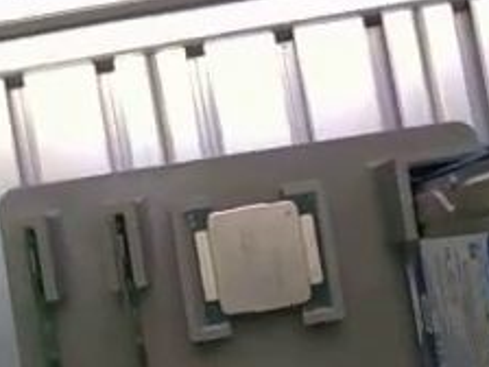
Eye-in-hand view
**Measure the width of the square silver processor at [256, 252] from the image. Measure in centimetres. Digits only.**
4.9

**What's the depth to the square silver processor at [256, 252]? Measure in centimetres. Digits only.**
35.3

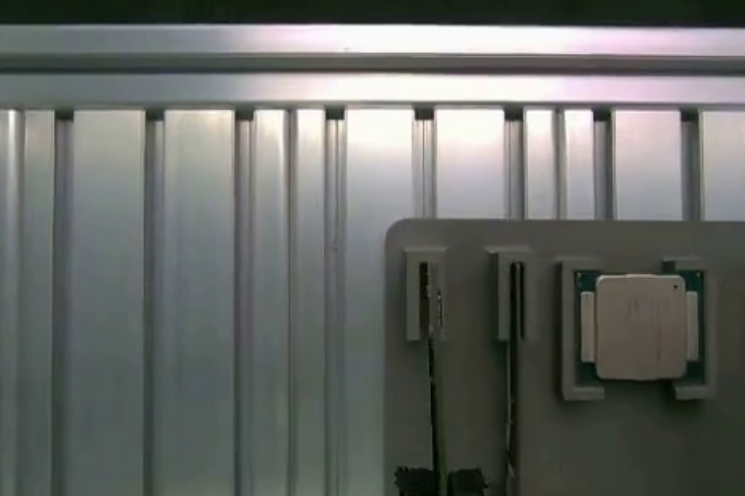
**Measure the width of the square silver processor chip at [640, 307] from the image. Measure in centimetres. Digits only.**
3.8

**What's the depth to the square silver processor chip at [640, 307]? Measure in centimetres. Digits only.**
25.8

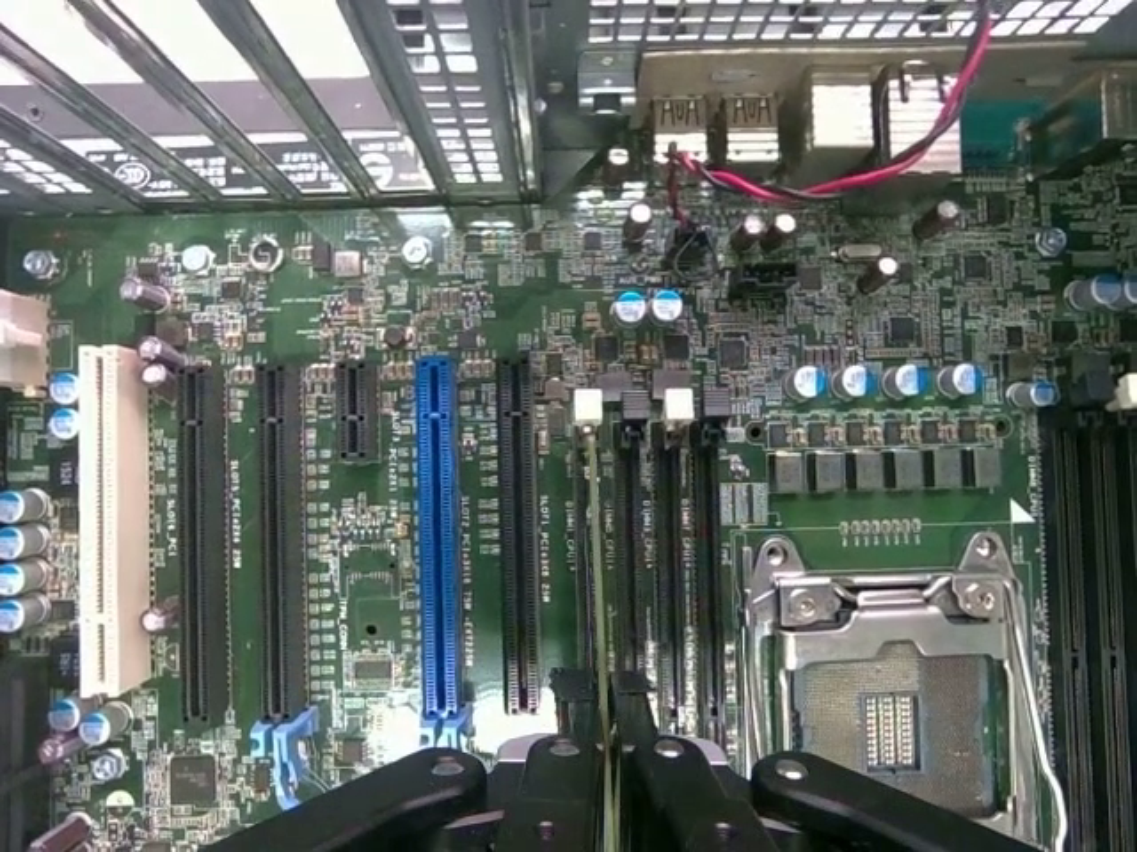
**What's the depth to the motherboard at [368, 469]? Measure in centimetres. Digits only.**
18.4

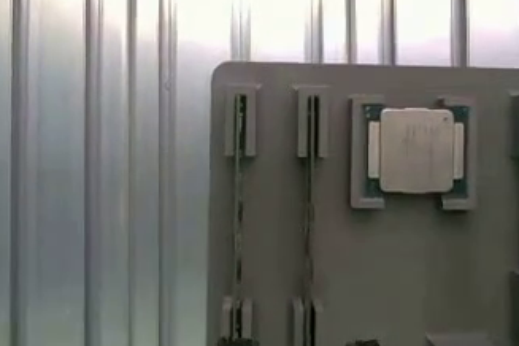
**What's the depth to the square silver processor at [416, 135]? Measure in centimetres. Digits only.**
31.9

